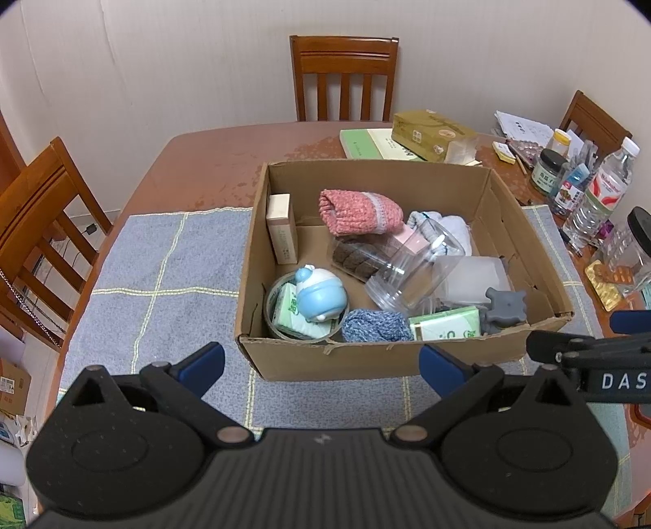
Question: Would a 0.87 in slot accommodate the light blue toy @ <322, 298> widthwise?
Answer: no

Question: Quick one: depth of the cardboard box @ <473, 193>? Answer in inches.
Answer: 14.1 in.

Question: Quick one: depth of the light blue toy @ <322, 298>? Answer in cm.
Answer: Roughly 26.1 cm.

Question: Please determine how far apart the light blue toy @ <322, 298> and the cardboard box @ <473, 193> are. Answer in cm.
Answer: Estimated: 25.7 cm.

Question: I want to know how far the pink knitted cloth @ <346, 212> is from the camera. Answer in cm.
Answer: Close to 30.7 cm.

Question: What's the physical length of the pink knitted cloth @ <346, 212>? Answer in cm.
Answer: About 9.1 cm.

